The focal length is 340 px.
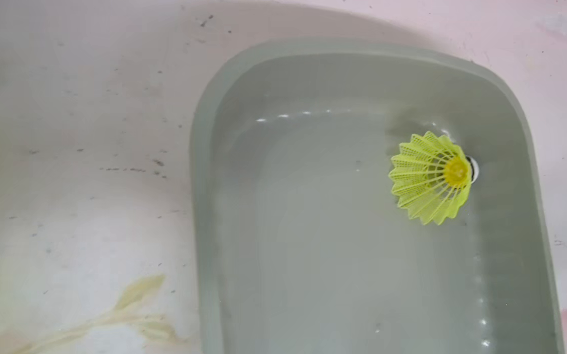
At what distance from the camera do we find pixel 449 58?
0.23 meters

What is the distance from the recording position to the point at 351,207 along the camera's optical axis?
0.823ft

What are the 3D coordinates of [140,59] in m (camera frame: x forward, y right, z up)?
(0.224, -0.083, 0.064)

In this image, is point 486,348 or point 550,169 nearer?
point 486,348

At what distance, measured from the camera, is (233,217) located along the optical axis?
0.720 ft

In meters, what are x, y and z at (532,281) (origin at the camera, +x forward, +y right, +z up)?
(0.242, 0.200, -0.078)

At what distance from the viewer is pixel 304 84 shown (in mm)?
219

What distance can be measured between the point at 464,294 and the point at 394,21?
23.2 centimetres

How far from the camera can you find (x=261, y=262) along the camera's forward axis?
0.731 ft

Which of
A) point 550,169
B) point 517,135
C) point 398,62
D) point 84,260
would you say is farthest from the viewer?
point 550,169

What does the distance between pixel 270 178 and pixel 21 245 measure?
135 mm

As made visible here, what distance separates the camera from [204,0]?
0.800ft

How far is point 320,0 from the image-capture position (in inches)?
10.84

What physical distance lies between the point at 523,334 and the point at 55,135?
1.153 ft

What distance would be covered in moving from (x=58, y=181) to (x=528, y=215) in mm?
317

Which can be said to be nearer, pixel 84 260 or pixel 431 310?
pixel 84 260

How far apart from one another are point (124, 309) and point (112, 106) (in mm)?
109

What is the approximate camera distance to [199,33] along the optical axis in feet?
0.79

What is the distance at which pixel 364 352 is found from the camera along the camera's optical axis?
236 millimetres

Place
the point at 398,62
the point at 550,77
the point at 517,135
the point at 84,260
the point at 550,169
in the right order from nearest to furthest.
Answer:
1. the point at 84,260
2. the point at 398,62
3. the point at 517,135
4. the point at 550,169
5. the point at 550,77

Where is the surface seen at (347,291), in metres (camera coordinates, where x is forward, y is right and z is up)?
(0.239, 0.047, -0.079)

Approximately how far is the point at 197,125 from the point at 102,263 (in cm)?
9.6

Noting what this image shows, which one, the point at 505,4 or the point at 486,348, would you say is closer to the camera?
the point at 486,348
